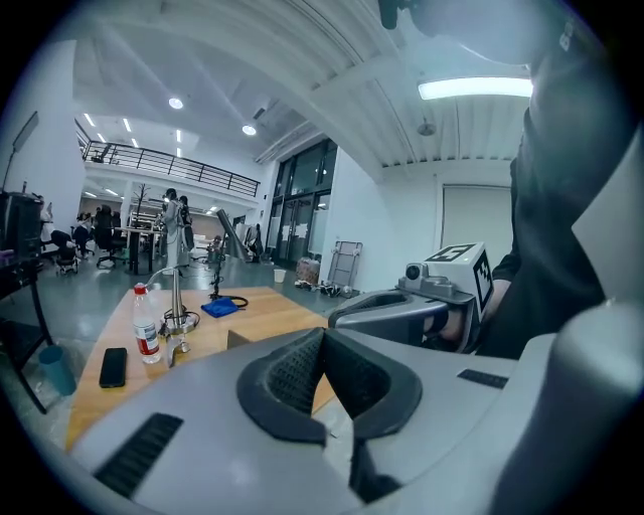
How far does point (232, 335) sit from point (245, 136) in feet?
22.141

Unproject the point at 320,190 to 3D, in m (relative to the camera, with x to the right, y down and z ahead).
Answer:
(-0.047, -1.878, 4.150)

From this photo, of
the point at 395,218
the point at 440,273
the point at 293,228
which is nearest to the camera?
the point at 440,273

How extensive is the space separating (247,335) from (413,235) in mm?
2743

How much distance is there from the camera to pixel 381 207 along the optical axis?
2780 mm

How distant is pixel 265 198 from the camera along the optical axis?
585.9 cm

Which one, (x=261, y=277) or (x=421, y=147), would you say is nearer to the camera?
(x=421, y=147)

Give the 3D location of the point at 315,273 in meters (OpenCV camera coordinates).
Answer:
(-0.165, 0.427, 3.729)

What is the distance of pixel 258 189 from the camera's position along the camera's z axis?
609.3 centimetres

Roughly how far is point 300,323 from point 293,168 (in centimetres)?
583.6

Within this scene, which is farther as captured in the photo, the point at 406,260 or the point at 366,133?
the point at 406,260

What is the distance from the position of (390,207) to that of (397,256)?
3.102 feet

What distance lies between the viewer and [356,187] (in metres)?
3.142

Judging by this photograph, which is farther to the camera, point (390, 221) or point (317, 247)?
point (317, 247)

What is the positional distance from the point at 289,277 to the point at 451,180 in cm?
418.2

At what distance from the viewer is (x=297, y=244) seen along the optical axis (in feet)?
15.483

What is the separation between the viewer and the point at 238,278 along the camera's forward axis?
10.740 ft

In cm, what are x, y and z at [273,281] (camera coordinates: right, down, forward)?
(-117.0, 60.6, 350.6)

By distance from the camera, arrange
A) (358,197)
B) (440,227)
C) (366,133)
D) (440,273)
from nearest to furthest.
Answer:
(440,273)
(366,133)
(440,227)
(358,197)

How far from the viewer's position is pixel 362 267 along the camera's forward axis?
2930 mm

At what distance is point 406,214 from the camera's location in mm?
2493

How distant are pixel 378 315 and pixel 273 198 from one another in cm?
658.8

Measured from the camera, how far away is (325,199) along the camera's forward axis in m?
4.098
